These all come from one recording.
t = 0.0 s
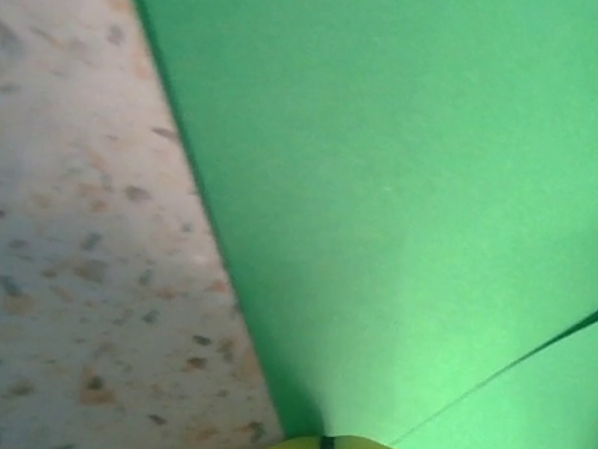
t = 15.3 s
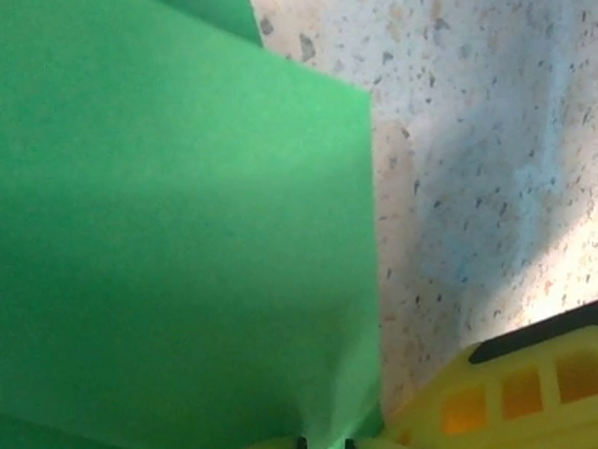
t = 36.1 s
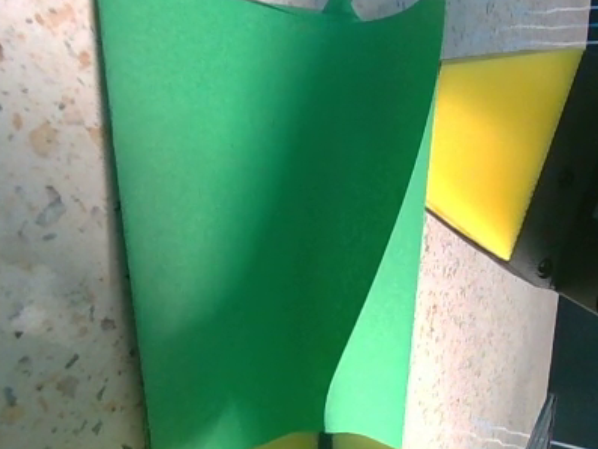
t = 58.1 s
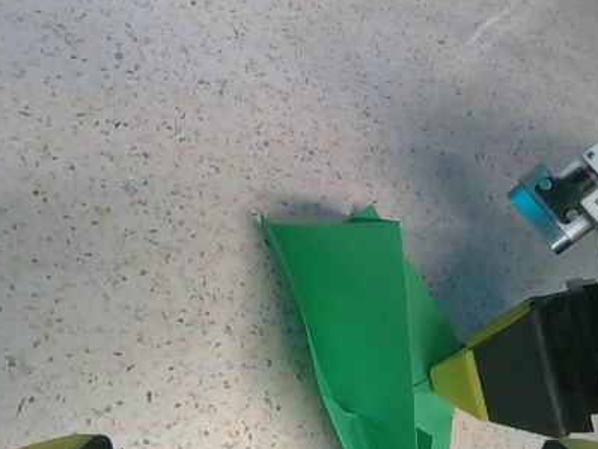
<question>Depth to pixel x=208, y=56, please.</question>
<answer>32.5 centimeters</answer>
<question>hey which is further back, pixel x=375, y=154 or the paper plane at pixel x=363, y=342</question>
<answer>pixel x=375, y=154</answer>
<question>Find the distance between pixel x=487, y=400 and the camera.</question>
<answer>27.2 centimeters</answer>
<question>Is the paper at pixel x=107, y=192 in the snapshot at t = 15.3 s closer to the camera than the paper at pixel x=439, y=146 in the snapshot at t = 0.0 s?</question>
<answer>yes</answer>
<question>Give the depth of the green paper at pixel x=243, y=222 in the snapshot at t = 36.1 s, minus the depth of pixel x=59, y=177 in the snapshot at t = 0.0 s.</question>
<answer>4.1 centimeters</answer>
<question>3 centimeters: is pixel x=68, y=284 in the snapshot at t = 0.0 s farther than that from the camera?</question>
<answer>yes</answer>
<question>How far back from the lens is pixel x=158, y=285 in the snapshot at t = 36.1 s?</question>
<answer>9.0 centimeters</answer>
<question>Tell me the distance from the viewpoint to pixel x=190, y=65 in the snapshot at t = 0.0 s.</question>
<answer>6.8 centimeters</answer>
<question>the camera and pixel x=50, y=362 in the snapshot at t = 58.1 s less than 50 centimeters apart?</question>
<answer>yes</answer>
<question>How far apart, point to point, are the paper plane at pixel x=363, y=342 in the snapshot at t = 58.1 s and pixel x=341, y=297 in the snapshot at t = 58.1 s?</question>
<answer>2.3 centimeters</answer>
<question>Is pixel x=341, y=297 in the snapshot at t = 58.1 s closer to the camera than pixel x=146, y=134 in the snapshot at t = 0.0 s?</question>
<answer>no</answer>
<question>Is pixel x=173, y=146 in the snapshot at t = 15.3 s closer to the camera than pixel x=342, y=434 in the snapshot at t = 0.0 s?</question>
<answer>yes</answer>
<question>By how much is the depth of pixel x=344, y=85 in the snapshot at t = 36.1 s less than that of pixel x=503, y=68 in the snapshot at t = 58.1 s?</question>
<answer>36.0 centimeters</answer>
